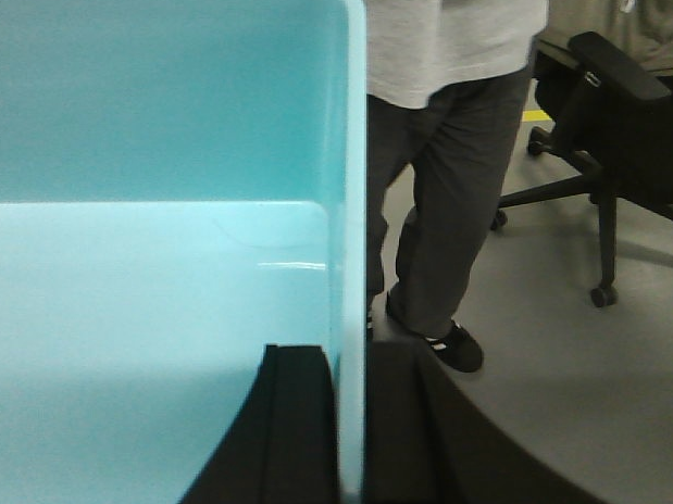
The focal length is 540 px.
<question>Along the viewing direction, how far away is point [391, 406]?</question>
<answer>Roughly 8.9 cm.</answer>
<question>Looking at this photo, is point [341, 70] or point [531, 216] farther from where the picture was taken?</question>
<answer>Point [531, 216] is farther.</answer>
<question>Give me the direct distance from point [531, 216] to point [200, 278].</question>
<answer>My estimate is 144.7 cm.</answer>
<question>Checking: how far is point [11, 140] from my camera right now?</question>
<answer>Estimated at 23.6 cm.</answer>
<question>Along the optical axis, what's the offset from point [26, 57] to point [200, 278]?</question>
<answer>3.6 cm.</answer>
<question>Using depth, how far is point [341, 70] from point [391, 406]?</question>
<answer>About 12.8 cm apart.</answer>
